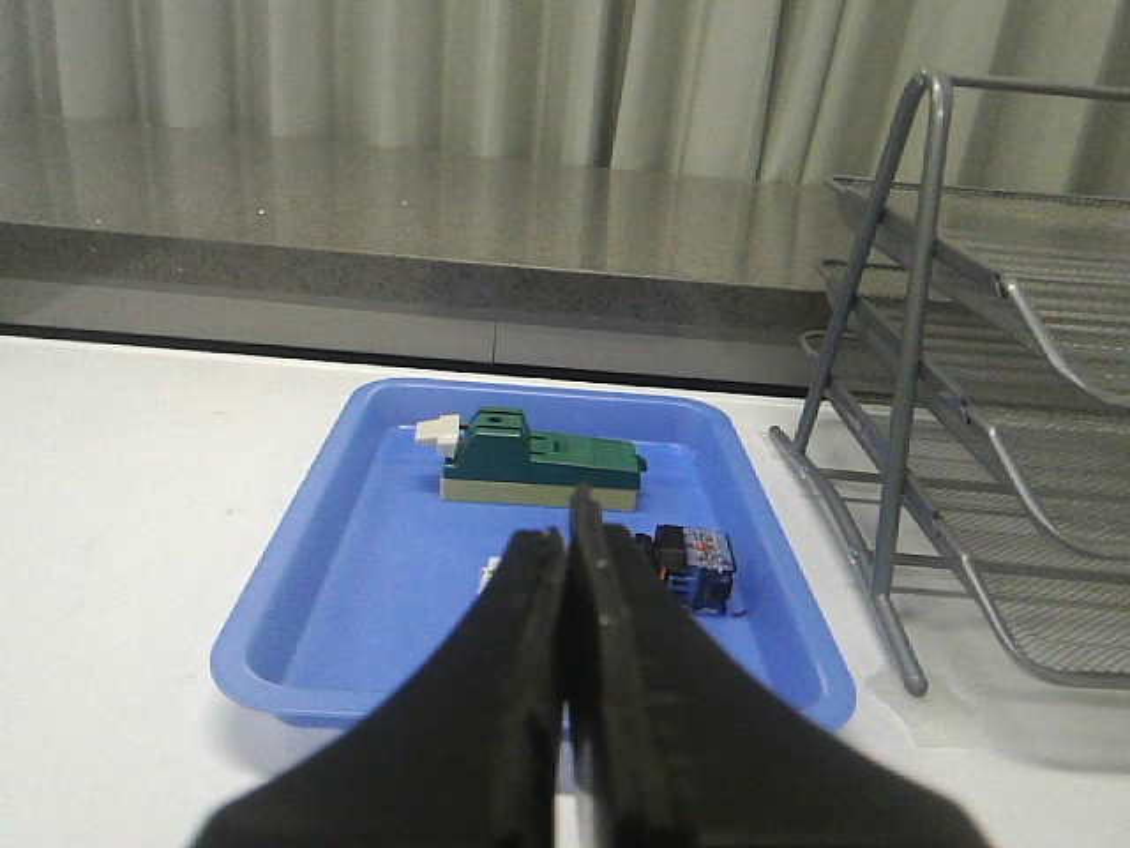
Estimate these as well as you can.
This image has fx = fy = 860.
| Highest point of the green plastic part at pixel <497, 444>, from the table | 0.050 m |
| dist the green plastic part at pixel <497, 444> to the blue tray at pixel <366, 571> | 0.107 m |
